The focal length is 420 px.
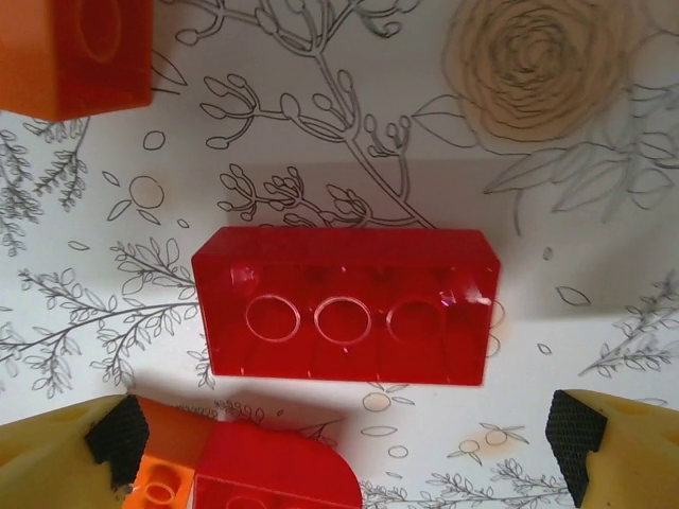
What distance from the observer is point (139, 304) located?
0.12 m

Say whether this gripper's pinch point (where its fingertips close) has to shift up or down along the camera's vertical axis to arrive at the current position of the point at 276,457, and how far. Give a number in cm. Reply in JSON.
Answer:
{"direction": "down", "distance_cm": 2.5}

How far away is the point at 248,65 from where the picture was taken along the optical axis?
91mm

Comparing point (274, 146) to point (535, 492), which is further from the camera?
point (535, 492)

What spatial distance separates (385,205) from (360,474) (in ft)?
0.32

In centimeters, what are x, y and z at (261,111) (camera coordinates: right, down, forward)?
(-1.9, -3.3, 9.5)

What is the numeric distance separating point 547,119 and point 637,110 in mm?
19

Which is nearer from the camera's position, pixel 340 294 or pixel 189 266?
pixel 340 294

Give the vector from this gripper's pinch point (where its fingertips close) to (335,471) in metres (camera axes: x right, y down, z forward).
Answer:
(-0.003, 0.029, 0.028)

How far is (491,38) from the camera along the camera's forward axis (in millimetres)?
85

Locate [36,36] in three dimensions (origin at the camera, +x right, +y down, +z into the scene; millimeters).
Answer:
(-47, -33, 63)

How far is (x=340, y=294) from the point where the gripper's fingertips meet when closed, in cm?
2.7

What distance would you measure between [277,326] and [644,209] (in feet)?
0.30

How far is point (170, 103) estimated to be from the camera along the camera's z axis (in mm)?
96

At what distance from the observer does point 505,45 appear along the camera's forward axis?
86 millimetres

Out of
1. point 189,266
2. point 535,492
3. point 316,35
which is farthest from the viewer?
point 535,492

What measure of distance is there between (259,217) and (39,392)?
0.342 ft

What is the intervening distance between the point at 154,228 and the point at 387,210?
62mm

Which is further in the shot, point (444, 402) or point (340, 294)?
point (444, 402)

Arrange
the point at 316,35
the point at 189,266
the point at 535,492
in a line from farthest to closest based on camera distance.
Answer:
the point at 535,492
the point at 189,266
the point at 316,35

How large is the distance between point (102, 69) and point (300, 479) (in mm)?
112

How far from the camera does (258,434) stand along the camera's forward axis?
128mm

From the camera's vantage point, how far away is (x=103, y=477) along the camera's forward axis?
0.257 ft

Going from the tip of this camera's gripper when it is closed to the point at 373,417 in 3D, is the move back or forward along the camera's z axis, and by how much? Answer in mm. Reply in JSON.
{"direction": "forward", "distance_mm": 38}

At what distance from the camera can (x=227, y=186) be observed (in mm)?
103

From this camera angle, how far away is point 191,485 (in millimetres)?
123

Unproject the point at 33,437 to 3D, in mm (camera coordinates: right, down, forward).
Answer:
(-53, 31, 70)
